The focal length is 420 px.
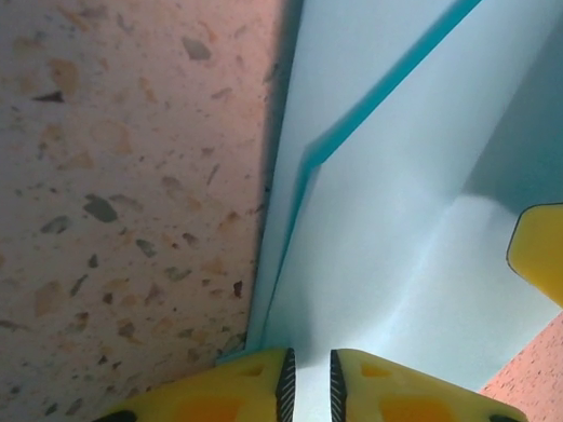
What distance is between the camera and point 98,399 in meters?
0.072

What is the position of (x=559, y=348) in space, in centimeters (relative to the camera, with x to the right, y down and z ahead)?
(14.0, 7.0, 20.3)

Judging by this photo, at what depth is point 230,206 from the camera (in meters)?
0.073

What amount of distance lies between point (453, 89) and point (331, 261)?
46 millimetres

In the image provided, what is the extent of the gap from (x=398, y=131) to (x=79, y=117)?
0.058 metres

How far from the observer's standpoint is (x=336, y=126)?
0.077m

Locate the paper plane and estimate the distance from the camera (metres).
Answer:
(414,172), 0.092 metres

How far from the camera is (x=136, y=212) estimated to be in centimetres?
6.4

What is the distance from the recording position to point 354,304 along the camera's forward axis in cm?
9.6

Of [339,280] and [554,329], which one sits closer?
[339,280]

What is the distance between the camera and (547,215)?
0.288ft

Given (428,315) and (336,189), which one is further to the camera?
(428,315)

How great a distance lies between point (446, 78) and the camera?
8.8 centimetres

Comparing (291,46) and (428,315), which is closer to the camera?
(291,46)

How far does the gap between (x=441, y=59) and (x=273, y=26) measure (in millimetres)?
39

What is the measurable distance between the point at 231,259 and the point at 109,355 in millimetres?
25

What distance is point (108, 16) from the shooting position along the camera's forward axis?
0.054 meters

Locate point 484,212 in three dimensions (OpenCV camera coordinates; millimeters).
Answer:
(55, 0, 111)
